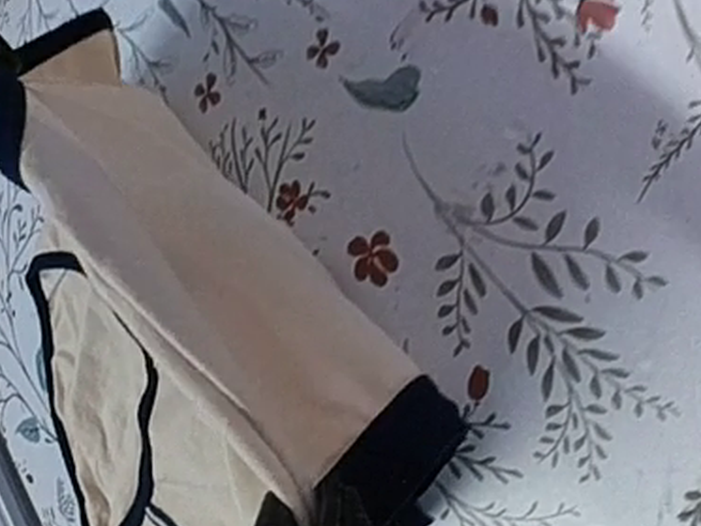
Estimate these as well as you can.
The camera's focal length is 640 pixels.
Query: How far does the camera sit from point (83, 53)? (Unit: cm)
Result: ~14.9 cm.
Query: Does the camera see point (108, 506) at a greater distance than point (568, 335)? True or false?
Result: True.
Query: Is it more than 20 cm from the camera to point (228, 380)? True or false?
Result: False.
